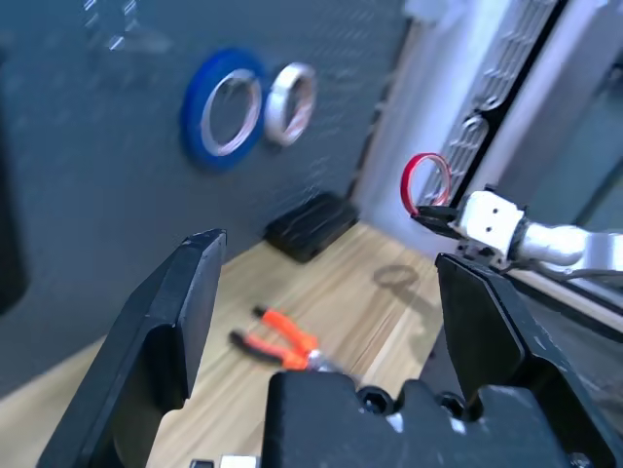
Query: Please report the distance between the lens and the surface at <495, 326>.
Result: Approx. 90 mm.
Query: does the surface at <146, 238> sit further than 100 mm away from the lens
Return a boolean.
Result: True
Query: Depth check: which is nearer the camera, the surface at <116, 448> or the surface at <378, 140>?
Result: The surface at <116, 448>.
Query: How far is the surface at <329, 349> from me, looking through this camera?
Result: Approx. 435 mm.
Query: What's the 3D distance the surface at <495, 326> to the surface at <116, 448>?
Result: Approx. 82 mm.
